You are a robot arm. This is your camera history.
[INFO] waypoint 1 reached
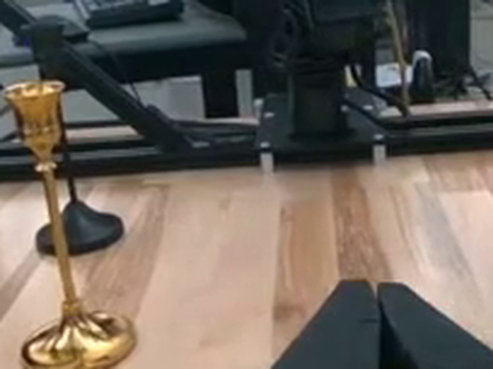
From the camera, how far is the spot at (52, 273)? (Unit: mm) 575
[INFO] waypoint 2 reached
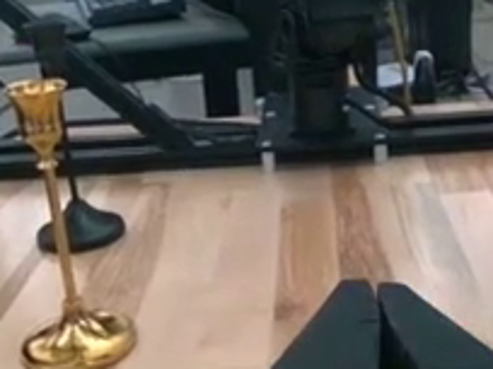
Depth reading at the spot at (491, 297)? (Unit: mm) 480
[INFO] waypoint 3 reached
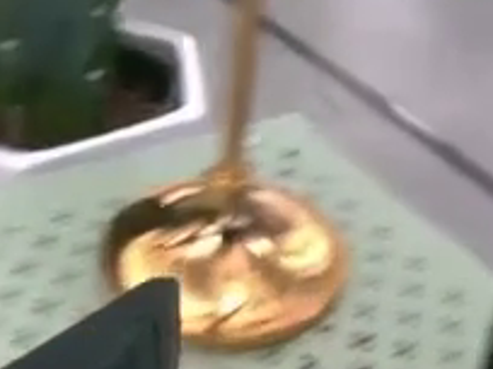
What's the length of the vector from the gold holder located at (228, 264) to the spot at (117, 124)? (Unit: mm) 136
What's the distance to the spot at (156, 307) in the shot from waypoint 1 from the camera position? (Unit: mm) 512
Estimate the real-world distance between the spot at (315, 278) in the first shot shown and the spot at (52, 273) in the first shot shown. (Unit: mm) 190
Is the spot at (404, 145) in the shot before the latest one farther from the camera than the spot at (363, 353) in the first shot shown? yes
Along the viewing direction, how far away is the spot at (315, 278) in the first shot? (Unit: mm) 530
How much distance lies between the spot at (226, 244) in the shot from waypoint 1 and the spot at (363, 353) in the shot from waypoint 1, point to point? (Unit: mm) 517
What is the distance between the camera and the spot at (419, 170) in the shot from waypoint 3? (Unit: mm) 2013
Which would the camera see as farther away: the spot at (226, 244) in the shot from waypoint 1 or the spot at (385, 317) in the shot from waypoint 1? spot at (226, 244) in the shot from waypoint 1
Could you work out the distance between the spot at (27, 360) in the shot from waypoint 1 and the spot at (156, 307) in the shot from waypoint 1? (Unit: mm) 87
